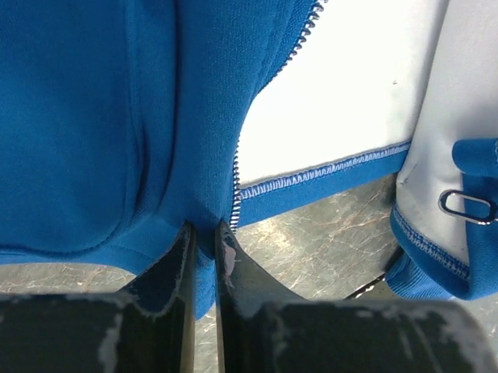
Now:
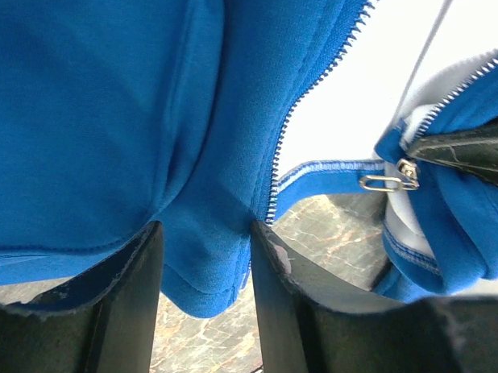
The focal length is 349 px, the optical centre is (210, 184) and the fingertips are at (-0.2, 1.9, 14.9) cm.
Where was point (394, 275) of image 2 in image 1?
[405, 258]
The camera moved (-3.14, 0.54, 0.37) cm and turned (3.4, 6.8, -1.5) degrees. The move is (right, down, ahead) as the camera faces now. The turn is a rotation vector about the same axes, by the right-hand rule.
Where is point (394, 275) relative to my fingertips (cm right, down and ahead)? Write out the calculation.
Same point in image 1: (405, 258)
Lens distortion: small
Corrected for the turn = (405, 258) rotated by (-3.4, -6.8, 1.5) degrees = (354, 280)
Parallax in x = 354 - 394 = -40 px
Pixels from centre = 354 - 210 = 144 px
Depth = (focal length × move right - pixels from centre × move ahead) / parallax = (349 × (-3.14) - 144 × 0.37) / (-40) = (-1095.86 - 53.28) / (-40) = -1149.14 / (-40) = 28.7 cm
Right of the camera = (x - centre x) × depth / focal length = (394 - 210) × 28.7 / 349 = 15.1 cm
Down from the camera = (y - centre y) × depth / focal length = (275 - 184) × 28.7 / 349 = 7.5 cm
From the fingertips = (right, down, depth) - fingertips = (15.1, 7.5, 28.7) - (-0.2, 1.9, 14.9) = (15.3, 5.6, 13.8) cm
Is that point where the fingertips would close? no
